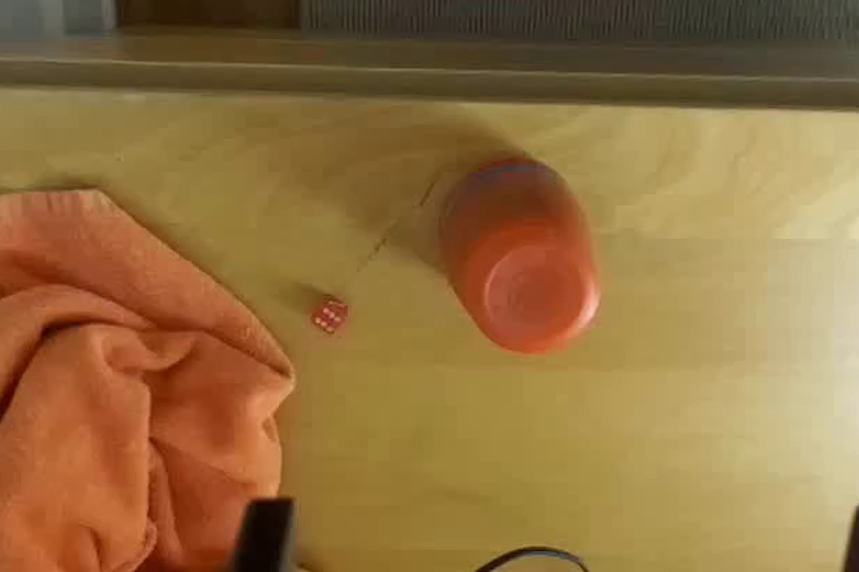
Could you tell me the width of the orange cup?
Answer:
Around 6.4 cm.
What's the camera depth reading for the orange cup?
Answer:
Around 43.8 cm.
